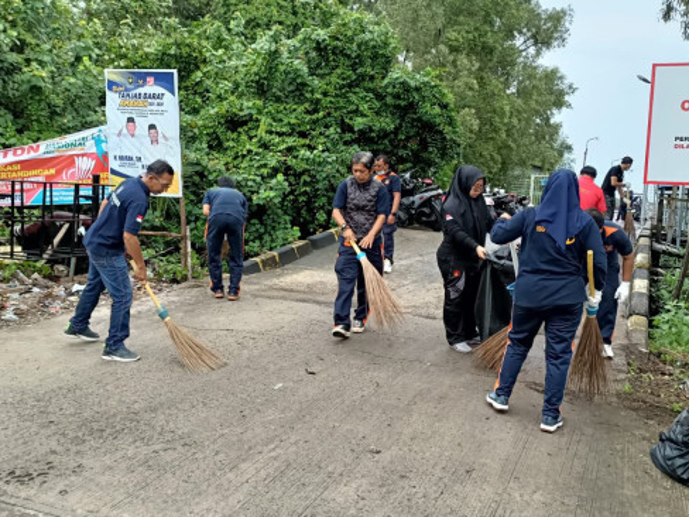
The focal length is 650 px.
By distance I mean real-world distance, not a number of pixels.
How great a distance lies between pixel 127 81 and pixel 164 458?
6.03 meters

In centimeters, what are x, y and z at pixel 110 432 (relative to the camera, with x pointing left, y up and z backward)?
(136, -102, -387)

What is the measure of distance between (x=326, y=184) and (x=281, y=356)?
669 centimetres

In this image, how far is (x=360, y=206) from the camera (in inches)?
239

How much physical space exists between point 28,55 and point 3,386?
8.21 m

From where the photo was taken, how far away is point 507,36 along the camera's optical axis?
27.7 m

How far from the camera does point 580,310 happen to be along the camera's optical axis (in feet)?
13.3

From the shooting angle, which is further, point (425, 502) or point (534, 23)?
point (534, 23)

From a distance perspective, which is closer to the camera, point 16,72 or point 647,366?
point 647,366

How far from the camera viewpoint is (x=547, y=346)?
4.09m

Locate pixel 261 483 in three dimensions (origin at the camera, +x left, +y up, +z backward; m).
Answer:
(0.41, -1.12, -3.27)

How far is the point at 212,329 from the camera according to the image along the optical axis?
642 cm

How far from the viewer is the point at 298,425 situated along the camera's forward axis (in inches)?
159

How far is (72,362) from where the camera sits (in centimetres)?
525

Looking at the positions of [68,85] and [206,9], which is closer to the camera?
[68,85]

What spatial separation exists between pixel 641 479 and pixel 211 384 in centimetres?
290

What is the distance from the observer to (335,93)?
42.4 feet

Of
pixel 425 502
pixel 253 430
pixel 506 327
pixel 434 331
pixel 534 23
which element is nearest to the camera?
pixel 425 502

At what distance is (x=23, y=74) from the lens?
422 inches

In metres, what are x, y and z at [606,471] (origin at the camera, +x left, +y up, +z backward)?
(-1.43, -1.16, -3.51)

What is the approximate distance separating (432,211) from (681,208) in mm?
5428

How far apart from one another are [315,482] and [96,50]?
11.1 meters

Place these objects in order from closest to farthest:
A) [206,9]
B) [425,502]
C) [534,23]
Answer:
1. [425,502]
2. [206,9]
3. [534,23]
